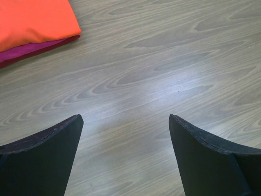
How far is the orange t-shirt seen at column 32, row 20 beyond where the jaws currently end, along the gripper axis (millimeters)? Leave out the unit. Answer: 208
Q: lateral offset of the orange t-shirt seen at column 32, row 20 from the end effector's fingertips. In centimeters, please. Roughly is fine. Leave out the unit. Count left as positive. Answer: +17
